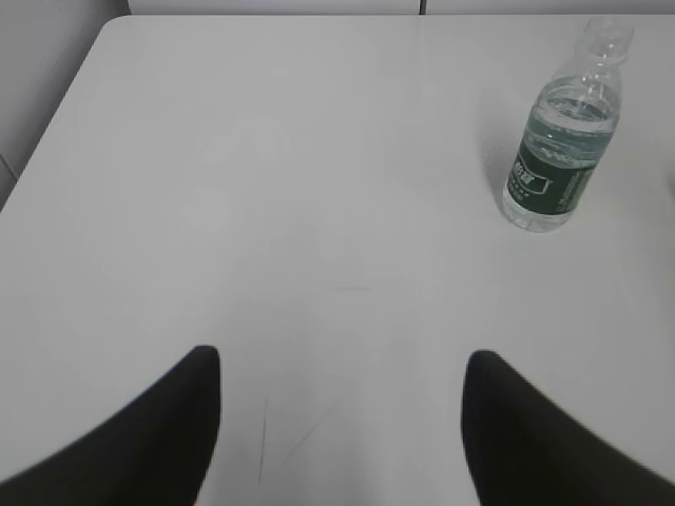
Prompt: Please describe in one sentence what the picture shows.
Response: The picture shows a clear plastic bottle with a dark green label standing on a plain surface, with two dark gripper fingers visible at the bottom edge.

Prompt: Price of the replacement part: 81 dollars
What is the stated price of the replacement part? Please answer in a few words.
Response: 81 dollars

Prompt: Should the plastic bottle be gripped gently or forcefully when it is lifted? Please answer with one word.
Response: Gently

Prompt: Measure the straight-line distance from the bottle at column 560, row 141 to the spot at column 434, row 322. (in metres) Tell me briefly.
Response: Best guess: 0.159m.

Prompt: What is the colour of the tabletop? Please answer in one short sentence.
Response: The tabletop is white.

